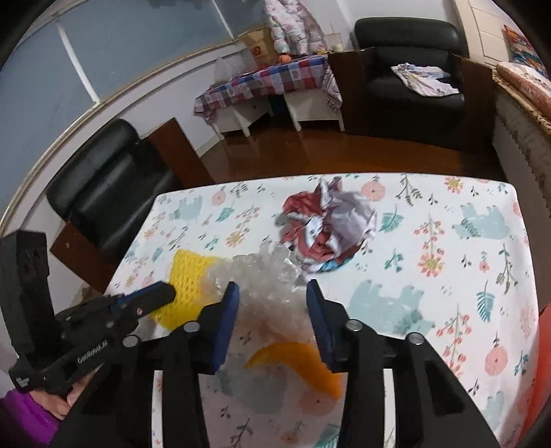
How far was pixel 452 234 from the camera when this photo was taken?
0.426 feet

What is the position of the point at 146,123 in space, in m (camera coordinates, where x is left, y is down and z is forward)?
(1.033, -0.893, 1.320)

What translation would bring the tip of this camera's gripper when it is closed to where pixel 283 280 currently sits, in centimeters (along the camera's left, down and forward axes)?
(-0.4, -1.1, -1.2)

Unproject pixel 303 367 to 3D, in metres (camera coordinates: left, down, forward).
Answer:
(-0.018, 0.081, 0.110)

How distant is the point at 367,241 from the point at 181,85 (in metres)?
2.032

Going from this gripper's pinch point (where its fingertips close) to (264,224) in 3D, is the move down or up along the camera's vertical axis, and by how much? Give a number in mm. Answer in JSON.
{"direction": "up", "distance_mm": 46}

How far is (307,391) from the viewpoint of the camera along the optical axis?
0.354 feet

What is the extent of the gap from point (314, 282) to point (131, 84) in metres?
1.877

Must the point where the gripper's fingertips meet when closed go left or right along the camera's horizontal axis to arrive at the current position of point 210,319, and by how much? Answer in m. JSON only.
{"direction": "left", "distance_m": 0.028}

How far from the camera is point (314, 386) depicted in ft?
0.355

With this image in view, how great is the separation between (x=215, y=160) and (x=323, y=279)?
1718 mm

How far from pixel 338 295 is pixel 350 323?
0.223 ft

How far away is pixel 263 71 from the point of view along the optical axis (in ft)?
3.604

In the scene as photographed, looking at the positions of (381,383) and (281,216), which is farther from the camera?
(281,216)

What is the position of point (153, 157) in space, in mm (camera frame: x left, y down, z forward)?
(620, -393, 916)

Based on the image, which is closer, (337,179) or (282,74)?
(337,179)

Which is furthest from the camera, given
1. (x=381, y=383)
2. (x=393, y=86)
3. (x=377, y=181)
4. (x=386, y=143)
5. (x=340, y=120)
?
(x=340, y=120)

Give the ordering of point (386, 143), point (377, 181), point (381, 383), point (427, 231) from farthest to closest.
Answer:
point (386, 143) > point (377, 181) > point (427, 231) > point (381, 383)

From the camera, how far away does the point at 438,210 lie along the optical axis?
146mm

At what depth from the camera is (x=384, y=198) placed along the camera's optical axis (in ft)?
0.573

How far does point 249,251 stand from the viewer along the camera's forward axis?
202 mm

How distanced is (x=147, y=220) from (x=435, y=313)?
0.394 m

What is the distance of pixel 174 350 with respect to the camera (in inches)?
2.44

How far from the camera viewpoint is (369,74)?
2.711 feet

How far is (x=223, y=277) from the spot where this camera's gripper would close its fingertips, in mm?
40

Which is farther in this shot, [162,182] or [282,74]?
[282,74]

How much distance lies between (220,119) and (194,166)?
967mm
